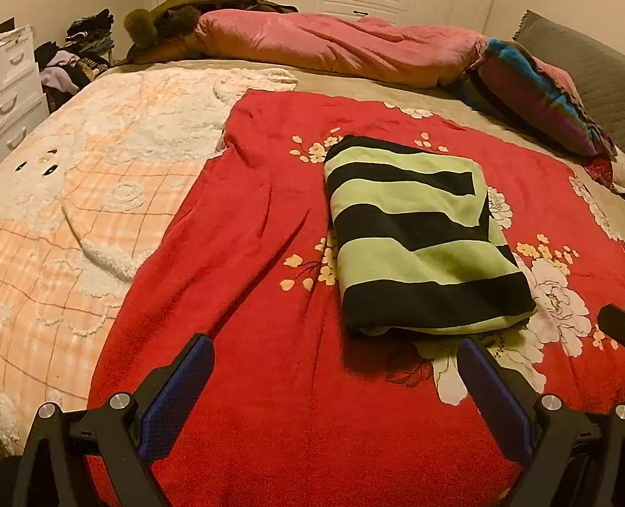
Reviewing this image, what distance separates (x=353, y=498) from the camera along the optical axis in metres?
0.154

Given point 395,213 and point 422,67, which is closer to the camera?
point 395,213

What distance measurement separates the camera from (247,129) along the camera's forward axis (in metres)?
0.417

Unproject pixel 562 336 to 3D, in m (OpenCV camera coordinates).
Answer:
(0.281, 0.096, 0.245)

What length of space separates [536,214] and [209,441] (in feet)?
1.815

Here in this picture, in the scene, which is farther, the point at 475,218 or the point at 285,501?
the point at 475,218

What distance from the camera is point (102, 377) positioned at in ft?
0.581

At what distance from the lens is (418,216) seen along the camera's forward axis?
0.902 feet

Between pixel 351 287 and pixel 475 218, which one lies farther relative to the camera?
pixel 475 218

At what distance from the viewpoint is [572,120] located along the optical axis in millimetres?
595

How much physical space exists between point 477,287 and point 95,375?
33.1 centimetres

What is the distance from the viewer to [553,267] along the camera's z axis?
327 mm

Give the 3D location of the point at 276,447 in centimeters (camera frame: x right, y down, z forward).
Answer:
(-2.7, 13.3, 17.6)

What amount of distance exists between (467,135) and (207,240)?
0.561 meters

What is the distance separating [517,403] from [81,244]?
398 millimetres

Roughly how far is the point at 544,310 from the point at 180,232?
40.3 centimetres

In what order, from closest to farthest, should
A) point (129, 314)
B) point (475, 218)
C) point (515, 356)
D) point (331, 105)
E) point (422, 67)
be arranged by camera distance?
point (129, 314) → point (515, 356) → point (475, 218) → point (331, 105) → point (422, 67)

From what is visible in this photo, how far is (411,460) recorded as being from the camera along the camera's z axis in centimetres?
17.5

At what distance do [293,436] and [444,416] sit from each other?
121mm

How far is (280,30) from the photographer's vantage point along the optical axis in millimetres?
722

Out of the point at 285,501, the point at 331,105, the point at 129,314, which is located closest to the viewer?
the point at 285,501

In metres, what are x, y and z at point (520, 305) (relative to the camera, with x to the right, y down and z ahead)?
(0.186, 0.047, 0.222)

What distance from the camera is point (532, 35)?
1179 mm
